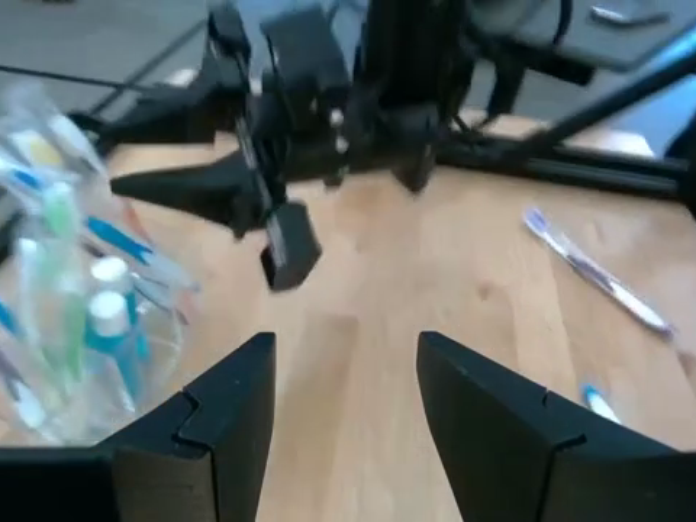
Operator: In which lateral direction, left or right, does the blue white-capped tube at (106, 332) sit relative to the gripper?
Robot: left
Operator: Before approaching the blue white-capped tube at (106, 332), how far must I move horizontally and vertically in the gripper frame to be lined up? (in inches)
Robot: left: 5.4 inches; down: 3.5 inches
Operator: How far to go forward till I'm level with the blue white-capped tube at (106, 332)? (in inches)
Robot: 6.8 inches
